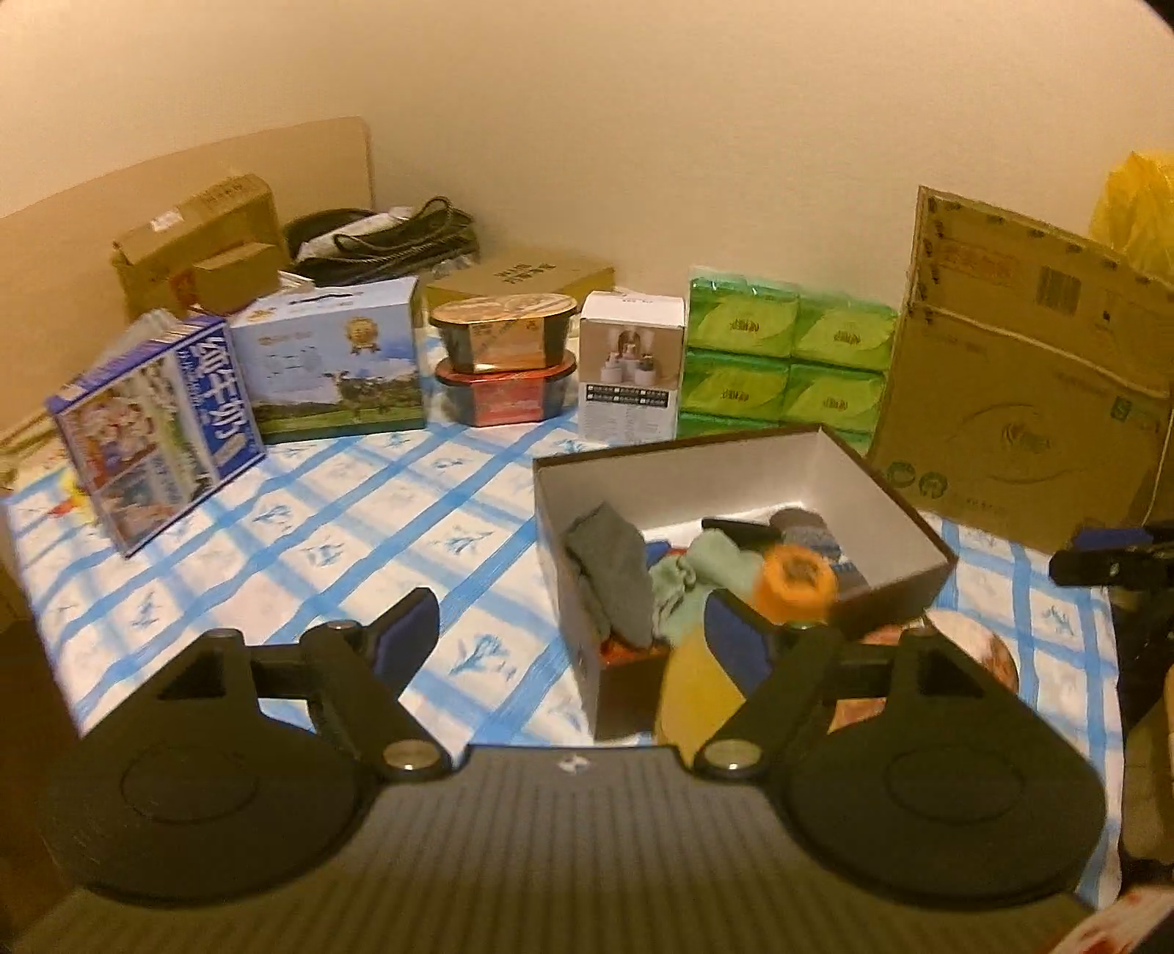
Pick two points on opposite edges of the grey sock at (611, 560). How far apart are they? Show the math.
Real size ~ 13.5 cm
Edge pixels: (585, 514), (656, 638)
Apparent size = sqrt((656 - 585)**2 + (638 - 514)**2) = 143 px
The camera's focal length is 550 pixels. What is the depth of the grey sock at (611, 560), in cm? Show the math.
Depth = focal length * real size / apparent size = 550 * 13.5 / 143 = 51.9 cm
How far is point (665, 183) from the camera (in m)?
1.134
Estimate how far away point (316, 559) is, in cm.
57.0
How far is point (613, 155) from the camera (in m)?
1.156
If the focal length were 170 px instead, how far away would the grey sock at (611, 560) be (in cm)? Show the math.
Depth = focal length * real size / apparent size = 170 * 13.5 / 143 = 16.0 cm
